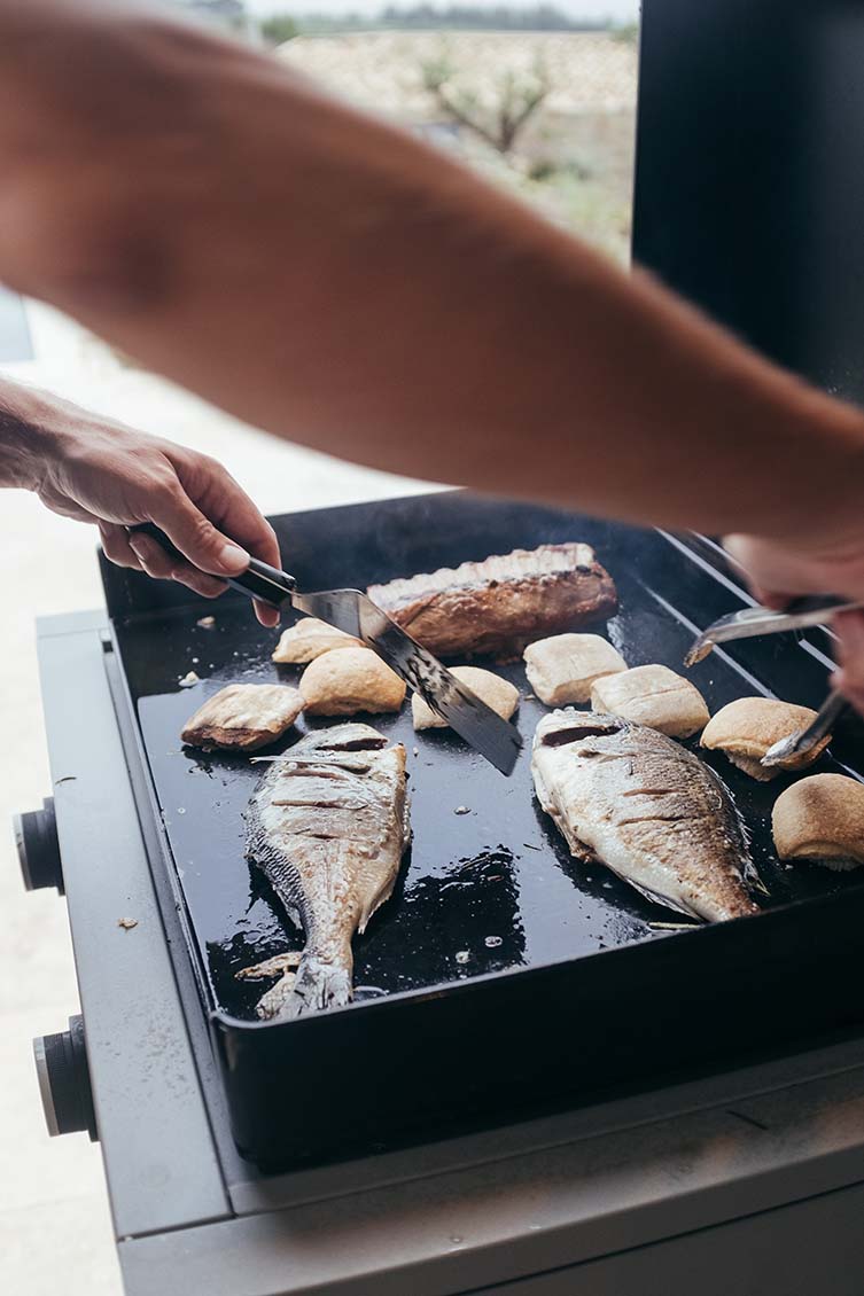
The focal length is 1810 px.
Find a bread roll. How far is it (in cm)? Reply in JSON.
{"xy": [759, 734], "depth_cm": 113.1}
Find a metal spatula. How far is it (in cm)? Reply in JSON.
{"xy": [387, 647], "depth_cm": 109.5}
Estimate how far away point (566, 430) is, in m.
0.661
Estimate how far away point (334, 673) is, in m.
1.228
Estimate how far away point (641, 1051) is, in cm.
91.2
